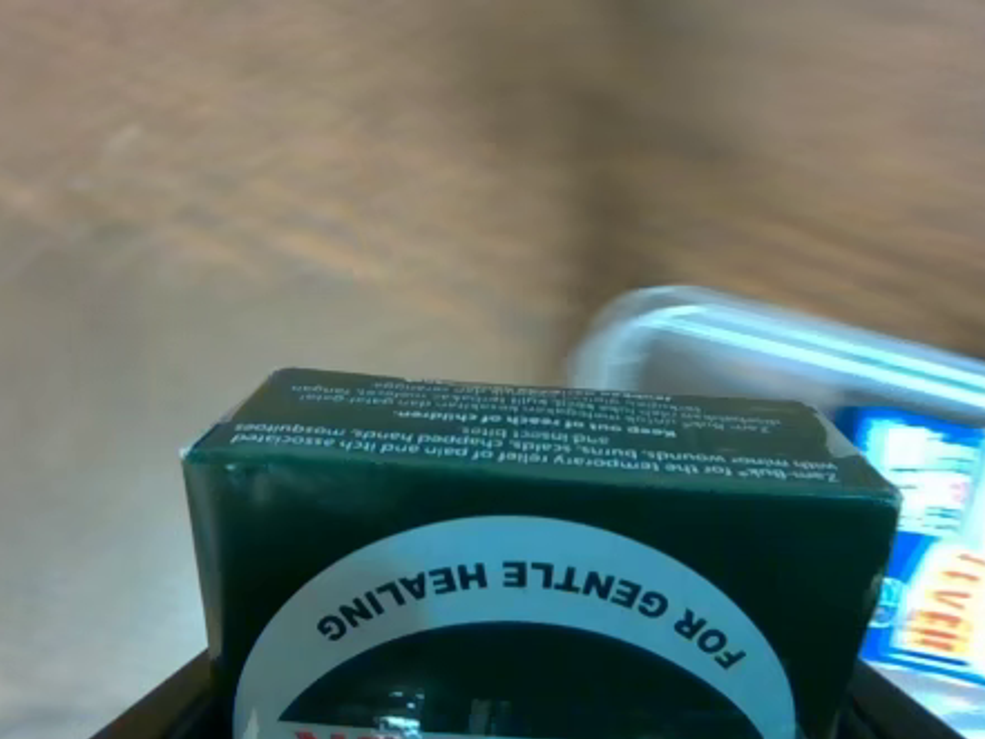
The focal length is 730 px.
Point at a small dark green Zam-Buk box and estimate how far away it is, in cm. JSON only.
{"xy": [543, 579], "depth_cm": 6.2}
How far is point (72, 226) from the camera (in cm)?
27.4
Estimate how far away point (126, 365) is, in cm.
28.0
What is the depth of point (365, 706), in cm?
6.7
